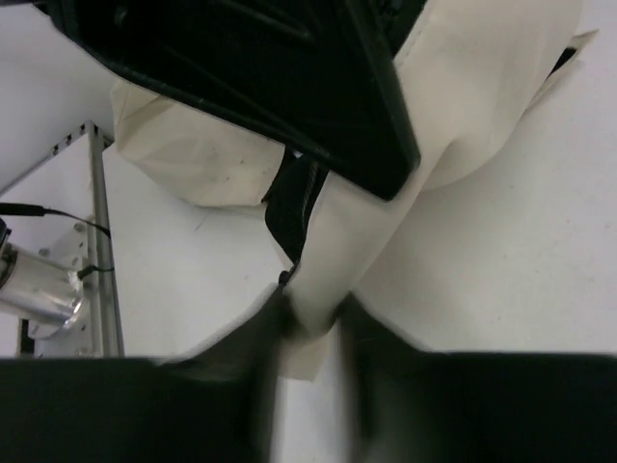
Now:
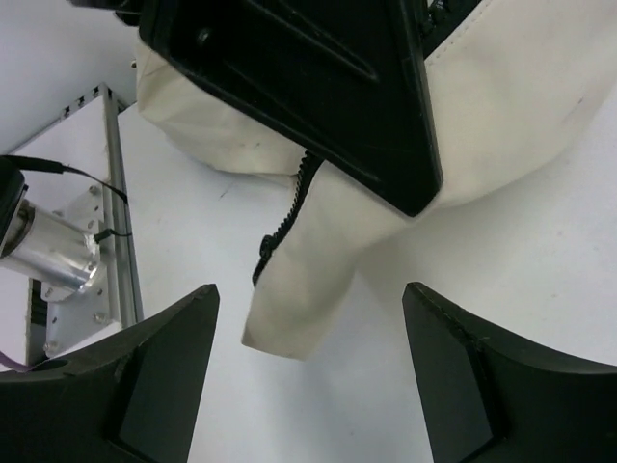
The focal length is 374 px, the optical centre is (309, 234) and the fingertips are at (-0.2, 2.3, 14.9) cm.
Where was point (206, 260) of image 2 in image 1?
[184, 291]
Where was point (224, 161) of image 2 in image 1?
[198, 195]
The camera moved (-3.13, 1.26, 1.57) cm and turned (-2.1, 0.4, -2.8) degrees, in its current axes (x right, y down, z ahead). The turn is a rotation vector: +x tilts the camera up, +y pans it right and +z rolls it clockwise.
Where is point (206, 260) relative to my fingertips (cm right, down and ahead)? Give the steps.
In image 1: (184, 291)
Lens distortion: small
With the camera's turn undone = (184, 291) rotated by (2.1, -0.4, 2.8) degrees = (179, 271)
Shift in x = 179 - 206 = -27 px
Pixels from centre = 179 - 309 = -130 px
Depth = (focal length * move right - pixels from centre * move ahead) / shift = (374 * (-3.13) - (-130) * 1.57) / (-27) = (-1170.62 - (-204.1)) / (-27) = -966.52 / (-27) = 35.8 cm
Right of the camera = (x - centre x) * depth / focal length = (206 - 309) * 35.8 / 374 = -9.9 cm
Down from the camera = (y - centre y) * depth / focal length = (260 - 234) * 35.8 / 374 = 2.5 cm
Offset = (right, down, depth) - fingertips = (-9.9, 2.5, 35.8) - (-0.2, 2.3, 14.9) = (-9.7, 0.2, 20.9) cm
Would the fingertips close on that exact spot? no
